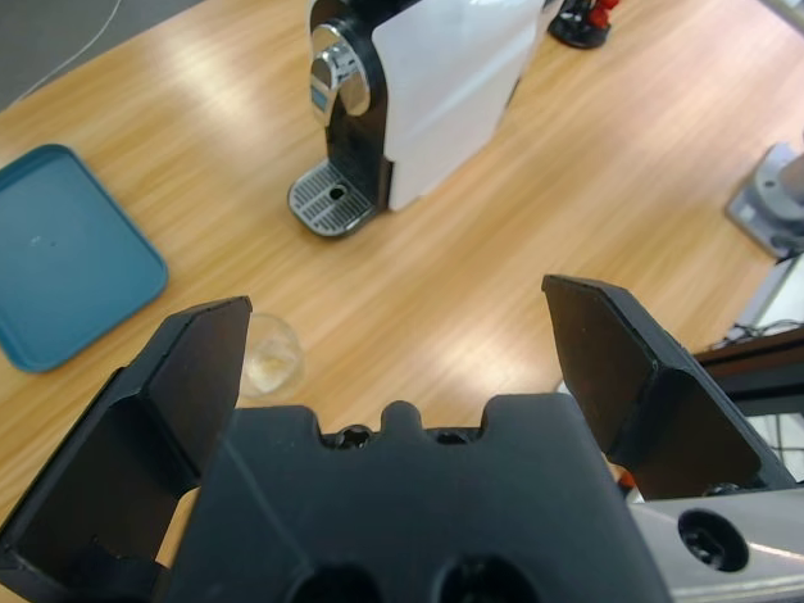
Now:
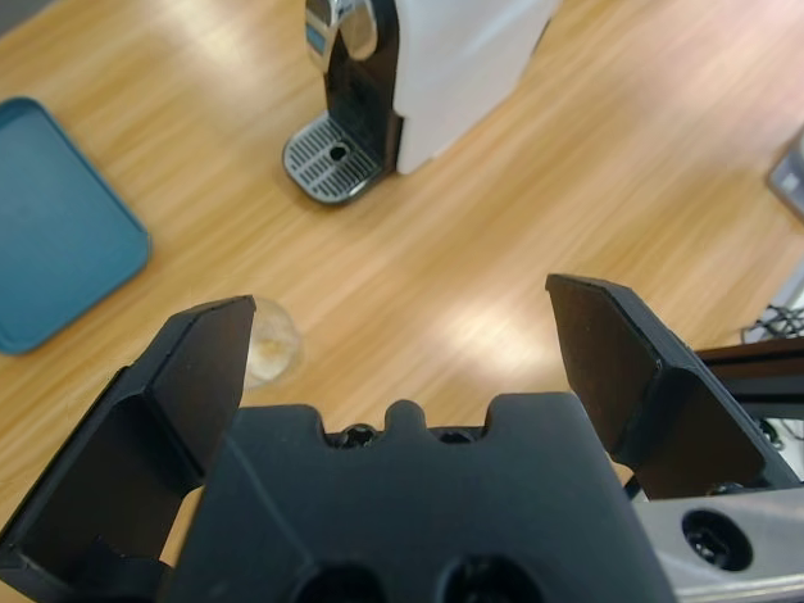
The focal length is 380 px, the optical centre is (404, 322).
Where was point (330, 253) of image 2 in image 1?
[329, 280]
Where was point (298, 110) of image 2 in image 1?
[301, 157]
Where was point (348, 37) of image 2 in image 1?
[345, 98]
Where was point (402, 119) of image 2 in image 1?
[392, 164]
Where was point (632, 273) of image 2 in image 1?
hidden
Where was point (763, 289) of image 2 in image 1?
[728, 309]
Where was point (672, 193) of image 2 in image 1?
[638, 224]
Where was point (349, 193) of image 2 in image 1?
[346, 227]
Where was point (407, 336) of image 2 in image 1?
[399, 354]
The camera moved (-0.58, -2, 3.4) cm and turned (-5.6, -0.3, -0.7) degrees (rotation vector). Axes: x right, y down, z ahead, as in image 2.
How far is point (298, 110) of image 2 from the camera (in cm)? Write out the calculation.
In image 1: (301, 157)
Lens distortion: small
Without the rotation = (301, 157) rotated by (5.6, 0.3, 0.7) degrees = (300, 110)
Parallax in x = 300 - 298 = 2 px, too small to triangulate
Depth by eye ≈ 40.8 cm
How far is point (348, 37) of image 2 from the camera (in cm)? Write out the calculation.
In image 1: (345, 98)
Lens distortion: small
Without the rotation = (345, 98) rotated by (5.6, 0.3, 0.7) degrees = (346, 44)
Parallax in y = 44 - 37 = 7 px, too small to triangulate
Depth by eye ≈ 25.0 cm
